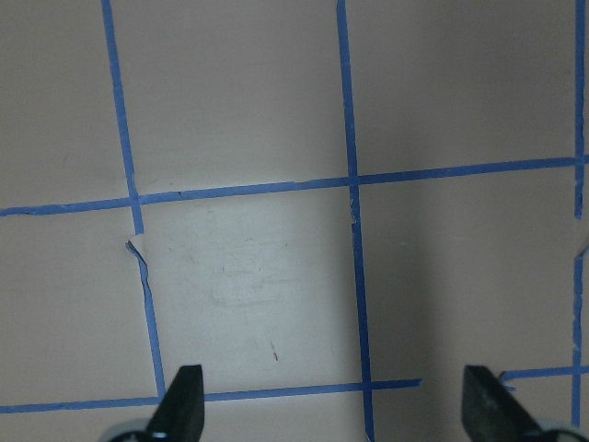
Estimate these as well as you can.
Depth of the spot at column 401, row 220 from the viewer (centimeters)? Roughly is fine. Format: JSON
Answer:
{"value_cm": 47}
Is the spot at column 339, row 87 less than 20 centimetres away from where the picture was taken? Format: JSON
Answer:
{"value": false}
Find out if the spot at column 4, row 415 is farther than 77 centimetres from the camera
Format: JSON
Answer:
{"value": false}
